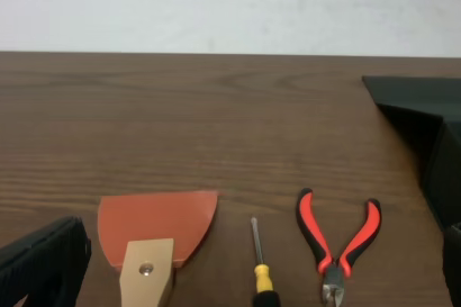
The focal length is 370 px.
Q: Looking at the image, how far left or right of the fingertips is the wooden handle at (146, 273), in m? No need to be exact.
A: 0.08 to the left
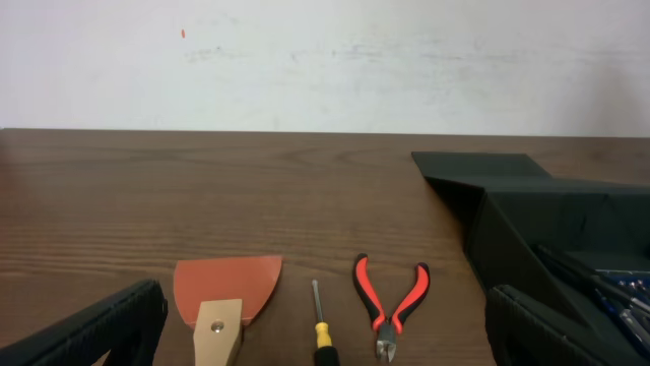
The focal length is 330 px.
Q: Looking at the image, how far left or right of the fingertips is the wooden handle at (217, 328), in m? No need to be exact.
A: 0.09 to the left
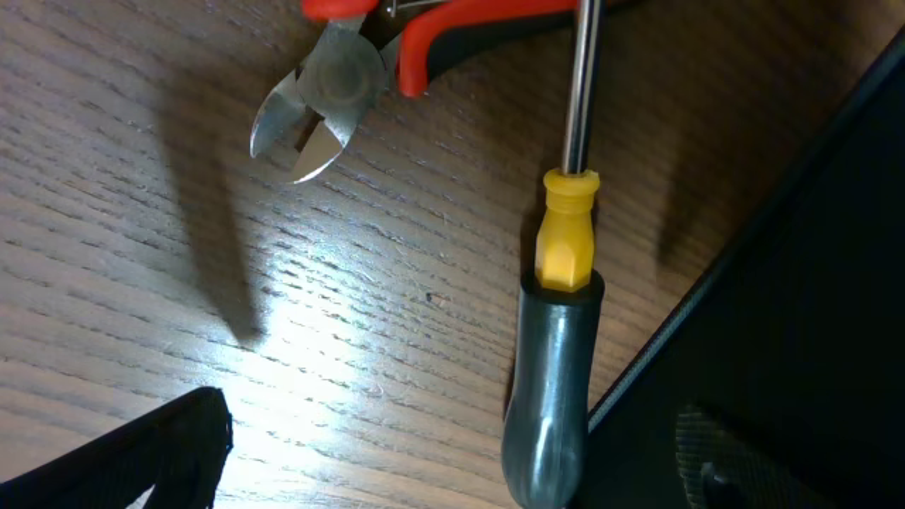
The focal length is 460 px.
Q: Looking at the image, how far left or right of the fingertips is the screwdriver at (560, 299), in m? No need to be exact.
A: 0.02 to the right
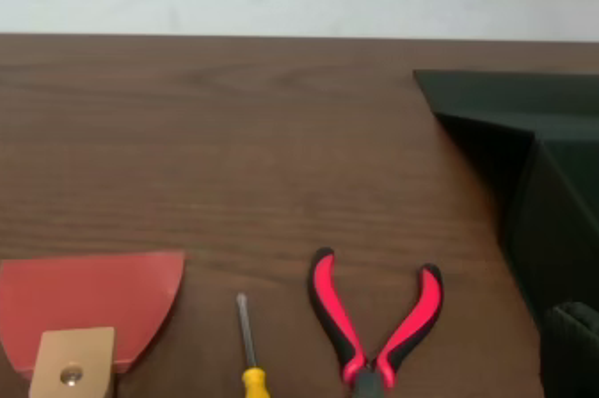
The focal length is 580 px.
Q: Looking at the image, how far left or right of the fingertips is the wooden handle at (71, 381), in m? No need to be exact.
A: 0.09 to the left
